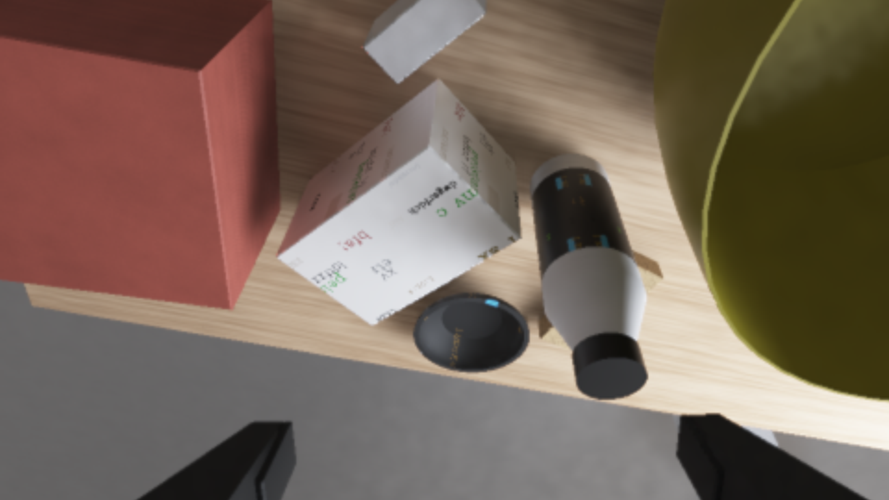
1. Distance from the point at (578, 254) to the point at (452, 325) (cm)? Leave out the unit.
18.4
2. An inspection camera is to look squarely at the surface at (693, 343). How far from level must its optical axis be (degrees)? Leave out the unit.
90
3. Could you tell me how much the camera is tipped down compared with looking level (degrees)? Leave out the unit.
48
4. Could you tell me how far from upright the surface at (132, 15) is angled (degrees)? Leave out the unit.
0
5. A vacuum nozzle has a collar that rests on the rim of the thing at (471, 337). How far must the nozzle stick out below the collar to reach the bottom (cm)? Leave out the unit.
1.7
